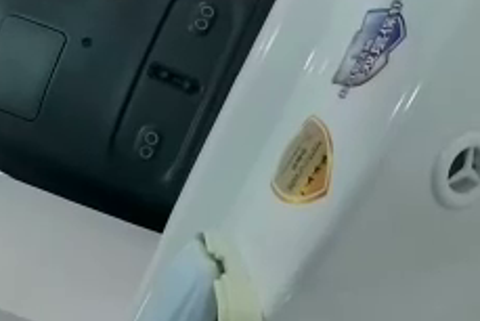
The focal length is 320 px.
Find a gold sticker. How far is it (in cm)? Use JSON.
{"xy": [302, 160], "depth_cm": 13.4}
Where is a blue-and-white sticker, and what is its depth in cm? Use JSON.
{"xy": [374, 53], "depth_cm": 11.1}
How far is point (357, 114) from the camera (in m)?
0.11
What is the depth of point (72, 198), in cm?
52.1
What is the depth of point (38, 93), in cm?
45.1
